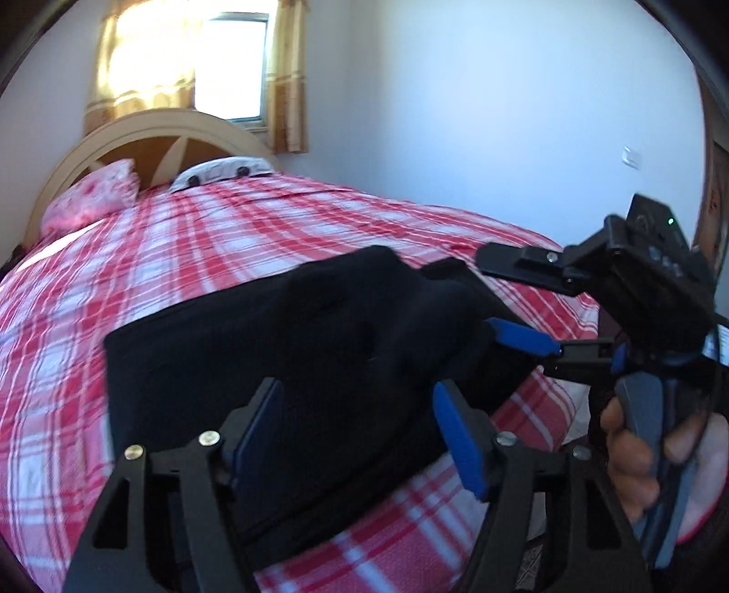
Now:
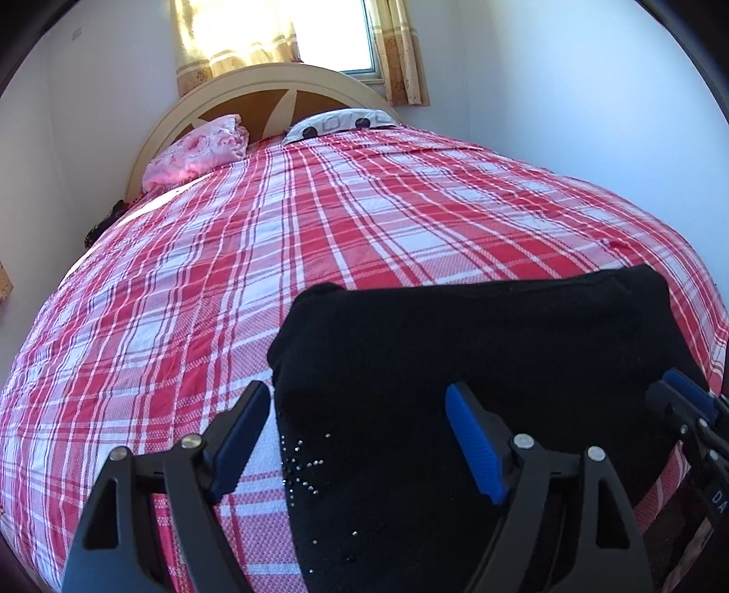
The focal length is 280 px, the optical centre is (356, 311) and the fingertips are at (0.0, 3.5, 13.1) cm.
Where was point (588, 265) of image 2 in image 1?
[421, 264]
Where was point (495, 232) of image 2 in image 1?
[341, 253]
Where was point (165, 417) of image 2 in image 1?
[73, 424]
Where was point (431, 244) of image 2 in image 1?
[283, 266]
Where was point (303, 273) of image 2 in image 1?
[179, 300]
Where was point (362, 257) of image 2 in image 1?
[225, 282]
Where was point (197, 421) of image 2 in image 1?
[97, 420]
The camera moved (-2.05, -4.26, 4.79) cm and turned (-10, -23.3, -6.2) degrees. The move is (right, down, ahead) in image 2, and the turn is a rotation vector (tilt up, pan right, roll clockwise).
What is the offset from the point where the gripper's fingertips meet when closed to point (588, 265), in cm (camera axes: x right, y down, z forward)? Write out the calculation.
Same point in image 1: (421, 264)
Lens distortion: too large to triangulate
Depth by eye ≈ 18.9 cm
Right of the camera ≈ 21.5 cm
Down from the camera ≈ -4.2 cm
From the fingertips = (right, down, depth) - fingertips = (21.5, -4.2, 18.9) - (0.0, 3.5, 13.1) = (21.5, -7.7, 5.8) cm
Between the fingers? no
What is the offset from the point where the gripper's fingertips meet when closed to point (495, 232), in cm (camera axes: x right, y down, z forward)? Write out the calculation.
Same point in image 1: (341, 253)
Lens distortion: too large to triangulate
Depth by eye ≈ 26.6 cm
Right of the camera ≈ 14.9 cm
Down from the camera ≈ -8.5 cm
From the fingertips = (right, down, depth) - fingertips = (14.9, -8.5, 26.6) - (0.0, 3.5, 13.1) = (14.9, -12.0, 13.5) cm
Between the fingers? no
